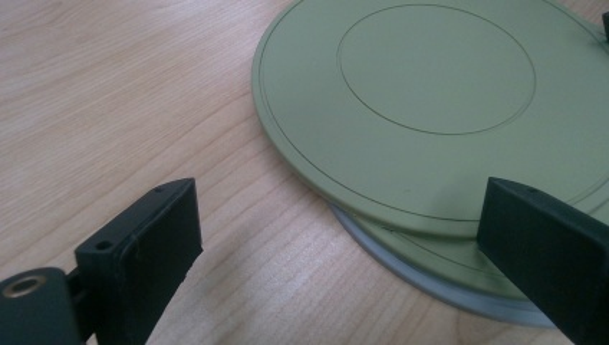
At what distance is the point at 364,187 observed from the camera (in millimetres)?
109

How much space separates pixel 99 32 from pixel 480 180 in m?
0.212

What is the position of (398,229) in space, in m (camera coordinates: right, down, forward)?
(0.031, 0.019, 0.104)

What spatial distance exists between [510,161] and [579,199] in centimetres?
2.1

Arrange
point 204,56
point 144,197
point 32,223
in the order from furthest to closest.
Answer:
1. point 204,56
2. point 32,223
3. point 144,197

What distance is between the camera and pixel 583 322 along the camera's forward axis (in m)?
0.061

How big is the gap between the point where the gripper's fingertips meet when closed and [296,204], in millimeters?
16

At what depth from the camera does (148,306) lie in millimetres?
66

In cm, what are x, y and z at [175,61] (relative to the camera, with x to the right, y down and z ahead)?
(-6.9, -6.0, 16.6)

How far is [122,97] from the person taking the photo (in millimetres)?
154

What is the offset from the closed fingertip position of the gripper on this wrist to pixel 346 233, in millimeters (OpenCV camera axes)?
(6, 15, 1)

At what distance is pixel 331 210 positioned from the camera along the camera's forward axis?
11.9cm

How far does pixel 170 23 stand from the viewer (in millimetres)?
183

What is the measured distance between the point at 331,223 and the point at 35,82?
0.171 meters

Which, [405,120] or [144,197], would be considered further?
[405,120]

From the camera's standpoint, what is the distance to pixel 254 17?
0.600ft

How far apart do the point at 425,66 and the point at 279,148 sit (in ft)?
0.246

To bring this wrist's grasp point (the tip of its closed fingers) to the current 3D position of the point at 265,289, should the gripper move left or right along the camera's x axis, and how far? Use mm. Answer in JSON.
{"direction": "left", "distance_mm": 23}

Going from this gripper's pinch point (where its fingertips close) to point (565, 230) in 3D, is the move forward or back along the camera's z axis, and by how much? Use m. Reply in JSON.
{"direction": "back", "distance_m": 0.051}

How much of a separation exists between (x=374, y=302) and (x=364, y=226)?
0.025 meters

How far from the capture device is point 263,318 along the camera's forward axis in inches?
3.98

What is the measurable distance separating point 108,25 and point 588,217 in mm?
235

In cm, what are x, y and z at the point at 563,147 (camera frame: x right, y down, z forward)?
(9.6, -0.9, 11.5)

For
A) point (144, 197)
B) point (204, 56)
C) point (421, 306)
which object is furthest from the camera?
point (204, 56)

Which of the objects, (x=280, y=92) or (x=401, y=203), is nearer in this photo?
(x=401, y=203)

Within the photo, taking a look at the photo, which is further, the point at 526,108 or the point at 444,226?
the point at 526,108

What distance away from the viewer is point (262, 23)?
180 millimetres
